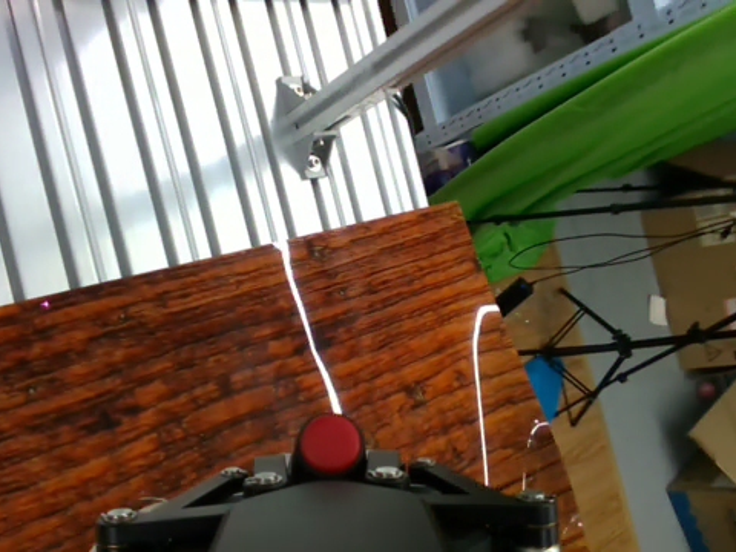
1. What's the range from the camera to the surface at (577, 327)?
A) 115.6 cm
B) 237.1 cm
B
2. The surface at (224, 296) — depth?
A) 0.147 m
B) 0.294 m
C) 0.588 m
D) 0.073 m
C
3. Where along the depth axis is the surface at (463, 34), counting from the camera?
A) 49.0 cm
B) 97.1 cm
A
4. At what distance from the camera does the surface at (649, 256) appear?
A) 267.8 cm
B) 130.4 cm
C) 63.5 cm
A
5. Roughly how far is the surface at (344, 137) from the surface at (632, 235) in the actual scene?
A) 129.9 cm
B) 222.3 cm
B
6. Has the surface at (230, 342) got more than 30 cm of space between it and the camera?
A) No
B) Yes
B
